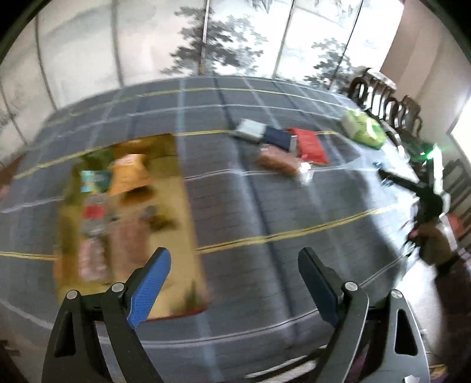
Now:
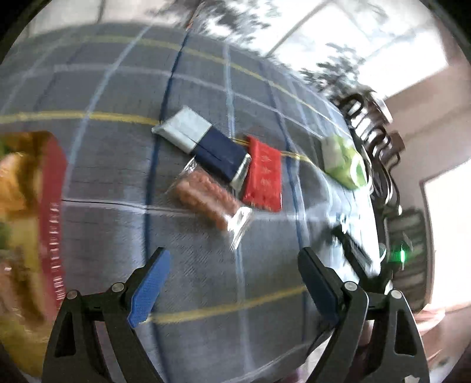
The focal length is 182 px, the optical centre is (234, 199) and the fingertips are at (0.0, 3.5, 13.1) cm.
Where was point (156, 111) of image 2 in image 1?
[226, 125]
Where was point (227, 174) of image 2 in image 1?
[285, 147]
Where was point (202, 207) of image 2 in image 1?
[281, 165]
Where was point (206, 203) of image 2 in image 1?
[283, 162]
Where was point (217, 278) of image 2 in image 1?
[304, 207]
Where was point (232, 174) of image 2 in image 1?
[288, 147]
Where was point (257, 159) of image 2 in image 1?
[300, 138]
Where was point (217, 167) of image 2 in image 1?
[278, 145]
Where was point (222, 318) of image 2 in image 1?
[317, 235]
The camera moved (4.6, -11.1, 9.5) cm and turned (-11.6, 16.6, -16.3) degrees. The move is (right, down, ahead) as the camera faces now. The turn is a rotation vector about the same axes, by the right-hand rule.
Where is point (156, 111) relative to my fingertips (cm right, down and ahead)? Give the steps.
In image 1: (226, 125)
Lens distortion: too large to triangulate
Depth: about 20.1 cm
Right of the camera: about -10.2 cm
Down from the camera: about -11.5 cm
From the fingertips = (right, down, depth) - fingertips = (-10.2, -11.5, 20.1) - (0.0, 3.5, 13.1) = (-10.2, -15.0, 7.0) cm
Between the fingers? no
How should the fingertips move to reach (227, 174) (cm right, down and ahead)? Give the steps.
In image 1: (285, 147)
Lens distortion: too large to triangulate
Depth: about 21.1 cm
Right of the camera = (x - centre x) * depth / focal length = (227 - 234) * 21.1 / 182 = -0.8 cm
Down from the camera = (y - centre y) * depth / focal length = (174 - 199) * 21.1 / 182 = -2.9 cm
From the fingertips = (right, down, depth) - fingertips = (-0.8, -2.9, 21.1) - (0.0, 3.5, 13.1) = (-0.8, -6.4, 8.0) cm
Between the fingers? no
